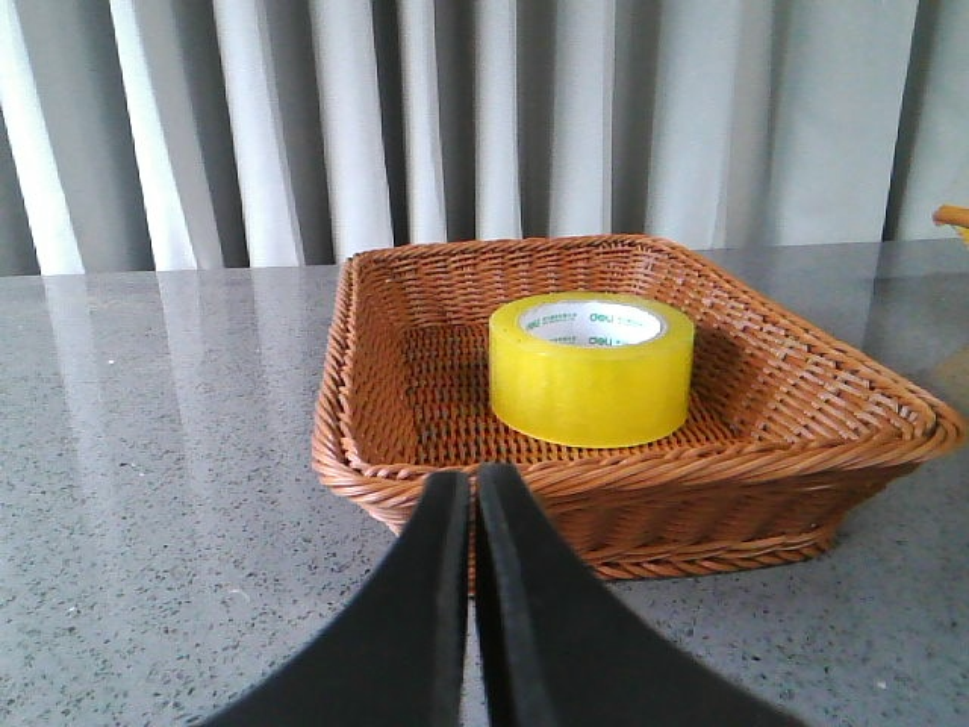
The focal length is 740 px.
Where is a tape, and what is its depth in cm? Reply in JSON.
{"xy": [591, 367], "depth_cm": 35.8}
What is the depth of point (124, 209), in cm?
75.0
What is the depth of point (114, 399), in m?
0.462
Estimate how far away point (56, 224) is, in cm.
72.0
